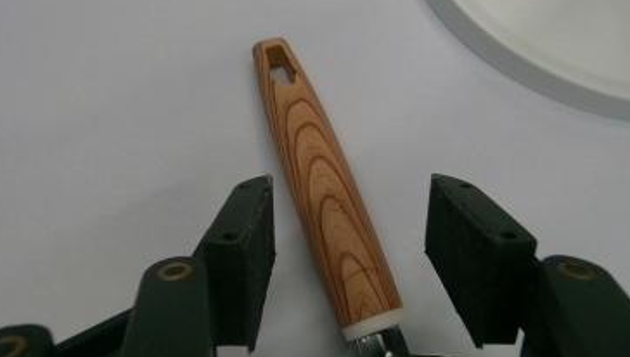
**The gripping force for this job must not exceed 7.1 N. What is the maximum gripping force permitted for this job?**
7.1 N

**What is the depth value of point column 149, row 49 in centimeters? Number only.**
18.0

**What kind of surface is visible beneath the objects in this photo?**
A plain, pale surface

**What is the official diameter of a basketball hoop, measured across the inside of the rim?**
18 inches (about 45.7 cm)

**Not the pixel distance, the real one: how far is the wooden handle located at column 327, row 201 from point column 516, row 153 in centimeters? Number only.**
10.3

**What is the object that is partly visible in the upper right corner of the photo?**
It is a round white object with a curved rim, resembling a plate or a lid.

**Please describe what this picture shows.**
A utensil handle with a wood-grain pattern lies between two dark gripper fingers on a pale surface, with part of a round white object in one corner.

